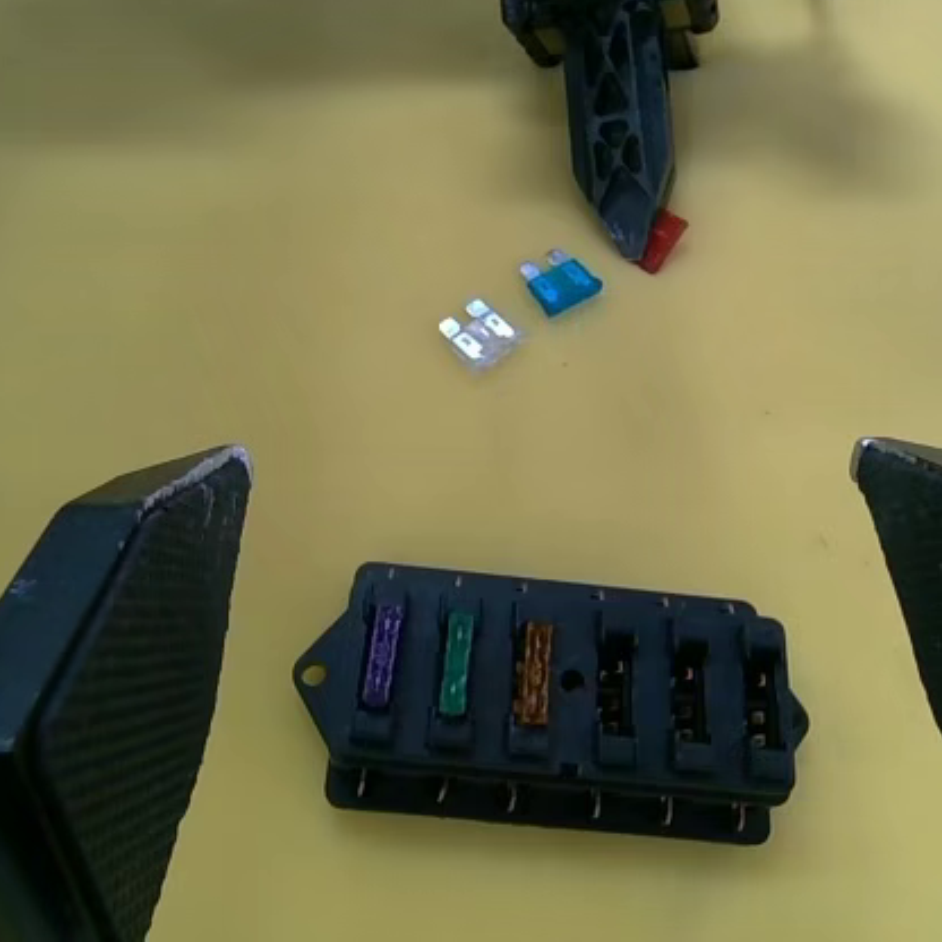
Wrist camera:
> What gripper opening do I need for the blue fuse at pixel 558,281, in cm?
1.7 centimeters
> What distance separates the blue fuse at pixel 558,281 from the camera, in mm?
247 millimeters
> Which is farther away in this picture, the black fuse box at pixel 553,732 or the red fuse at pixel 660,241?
the red fuse
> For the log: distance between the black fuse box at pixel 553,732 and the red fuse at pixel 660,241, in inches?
5.8 inches
